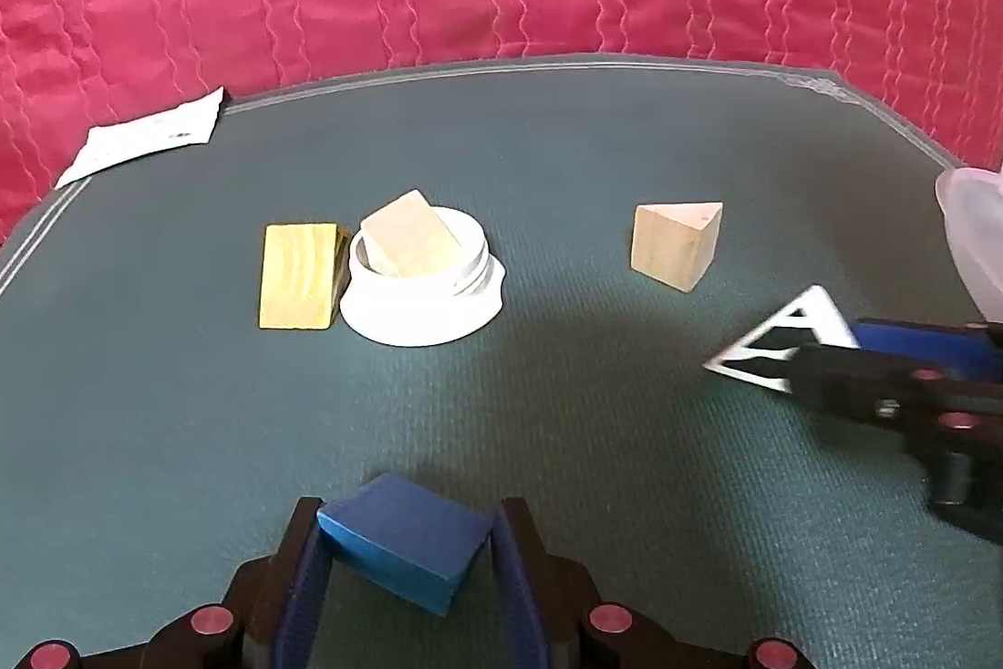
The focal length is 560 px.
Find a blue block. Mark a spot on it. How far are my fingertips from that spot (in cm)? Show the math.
Where the fingertips would meet: pixel (416, 512), depth ≈ 13.1 cm
Blue block: pixel (405, 551), depth ≈ 10.2 cm
Ahead = object depth - fingertip depth = 10.2 - 13.1 = -2.9 cm
Right of the fingertips ≈ -0.2 cm
Down from the fingertips ≈ 0.0 cm
Total distance = √(ahead² + right² + down²) = √((-2.9)² + (-0.2)² + 0.0²) = 2.9 cm
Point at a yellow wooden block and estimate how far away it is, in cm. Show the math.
Position in the image: (302, 275)
Opposite edges: (296, 329), (304, 222)
Size in the image = √((304 - 296)² + (329 - 222)²) = 107 px
Physical size ≈ 4.2 cm
Depth = focal length · physical size / size in the image = 560 · 4.2 / 107 = 22.0 cm
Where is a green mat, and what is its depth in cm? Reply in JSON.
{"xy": [596, 163], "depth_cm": 28.7}
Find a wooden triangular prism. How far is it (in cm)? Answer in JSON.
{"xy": [674, 245], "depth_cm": 19.4}
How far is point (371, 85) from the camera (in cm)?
42.8
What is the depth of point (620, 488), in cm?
14.9
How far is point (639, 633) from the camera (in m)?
0.073
